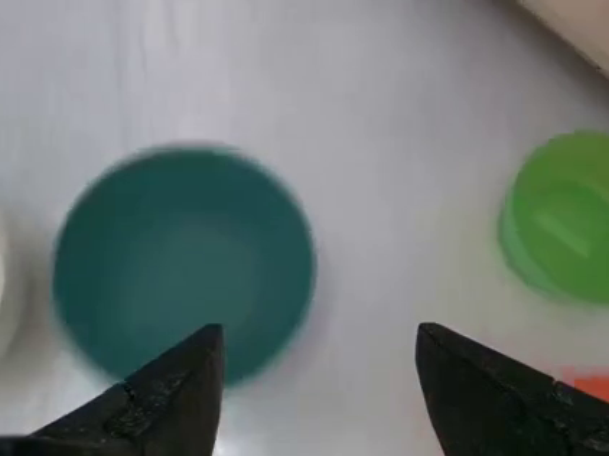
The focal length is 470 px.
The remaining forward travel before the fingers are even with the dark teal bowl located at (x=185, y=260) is 0.220 m.
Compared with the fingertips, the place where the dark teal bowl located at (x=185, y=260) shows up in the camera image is higher.
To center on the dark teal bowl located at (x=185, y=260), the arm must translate left.
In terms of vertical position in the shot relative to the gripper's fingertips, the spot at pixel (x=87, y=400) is further down.
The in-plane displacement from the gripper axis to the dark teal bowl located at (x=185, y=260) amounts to 0.078 m to the left and 0.056 m down.
